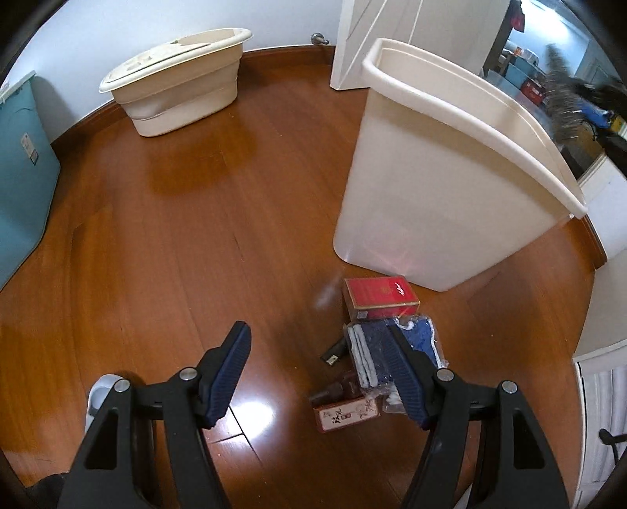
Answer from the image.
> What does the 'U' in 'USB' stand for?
Universal
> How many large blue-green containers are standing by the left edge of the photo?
There is one blue-green container at the left edge.
> Give me the range from the camera to the spot at (345,413).
About 21 cm.
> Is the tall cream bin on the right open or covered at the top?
Open
> Judging from the image, how far is point (248,145) from point (133,351)?
About 41 cm.
> How far do you reckon the spot at (345,413) is from the red box at (380,298)?
About 14 cm.
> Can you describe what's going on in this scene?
A two-fingered black gripper is hovering over a glossy wooden floor, with a few small packages lying between and beside its fingers. Plastic tubs stand around them, and a white door is at the back of the room.
> Report the depth value at point (297,425).
About 24 cm.
